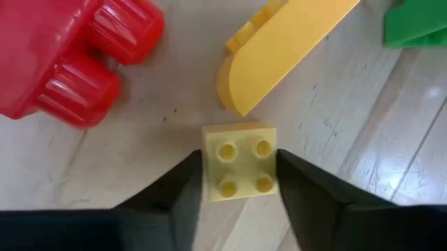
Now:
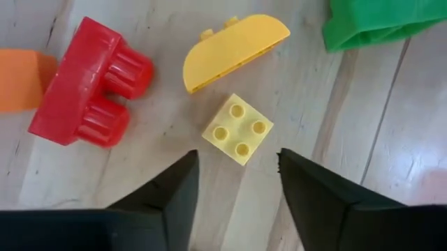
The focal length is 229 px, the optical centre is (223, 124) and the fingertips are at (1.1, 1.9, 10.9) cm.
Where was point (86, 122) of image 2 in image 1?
[52, 87]
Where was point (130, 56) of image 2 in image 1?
[134, 1]
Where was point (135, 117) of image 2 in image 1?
[126, 90]
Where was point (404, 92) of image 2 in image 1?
out of view
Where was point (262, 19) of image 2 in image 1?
out of view
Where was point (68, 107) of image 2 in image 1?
[22, 60]
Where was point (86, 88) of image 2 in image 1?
[58, 35]
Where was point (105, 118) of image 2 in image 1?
[82, 86]
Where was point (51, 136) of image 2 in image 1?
out of view
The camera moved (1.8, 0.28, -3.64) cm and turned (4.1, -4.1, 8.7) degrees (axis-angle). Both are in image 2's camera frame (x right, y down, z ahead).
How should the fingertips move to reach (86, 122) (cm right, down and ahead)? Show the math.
Match in image 1: (52, 87)
Lens distortion: small
Without the rotation = (52, 87) rotated by (-4.1, 4.1, -8.7) degrees = (75, 129)
Parallax in x = 75 - 86 = -11 px
Pixels from centre = 75 - 223 = -148 px
Depth = (focal length * move right - pixels from centre * move ahead) / parallax = (229 * 1.8 - (-148) * (-3.64)) / (-11) = (412.2 - 538.72) / (-11) = -126.52 / (-11) = 11.5 cm
Right of the camera = (x - centre x) * depth / focal length = (86 - 223) * 11.5 / 229 = -6.9 cm
Down from the camera = (y - centre y) * depth / focal length = (122 - 124) * 11.5 / 229 = -0.1 cm
From the fingertips = (right, down, depth) - fingertips = (-6.9, -0.1, 11.5) - (1.1, 1.9, 10.9) = (-8.0, -2.0, 0.6) cm
Is that point where the fingertips would close? no
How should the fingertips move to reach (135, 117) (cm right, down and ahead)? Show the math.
Match in image 1: (126, 90)
Lens distortion: small
Without the rotation = (126, 90) rotated by (-4.1, 4.1, -8.7) degrees = (143, 121)
Parallax in x = 143 - 135 = 8 px, too small to triangulate
Depth by eye ≈ 14.6 cm
Right of the camera = (x - centre x) * depth / focal length = (135 - 223) * 14.6 / 229 = -5.6 cm
Down from the camera = (y - centre y) * depth / focal length = (117 - 124) * 14.6 / 229 = -0.4 cm
From the fingertips = (right, down, depth) - fingertips = (-5.6, -0.4, 14.6) - (1.1, 1.9, 10.9) = (-6.7, -2.3, 3.7) cm
Is that point where the fingertips would close? no
